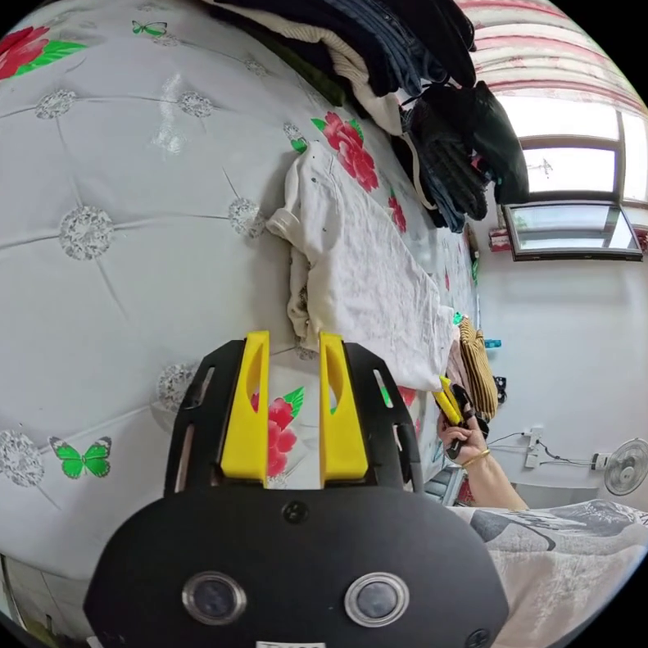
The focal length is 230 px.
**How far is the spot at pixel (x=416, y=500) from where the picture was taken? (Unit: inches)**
Around 1.9 in

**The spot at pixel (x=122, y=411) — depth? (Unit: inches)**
Around 4.4 in

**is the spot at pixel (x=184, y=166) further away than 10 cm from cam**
Yep

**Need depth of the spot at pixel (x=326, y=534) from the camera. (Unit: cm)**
Around 4.0 cm

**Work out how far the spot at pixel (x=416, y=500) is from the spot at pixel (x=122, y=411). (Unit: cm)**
Around 17.3 cm

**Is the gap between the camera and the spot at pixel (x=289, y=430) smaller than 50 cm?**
Yep

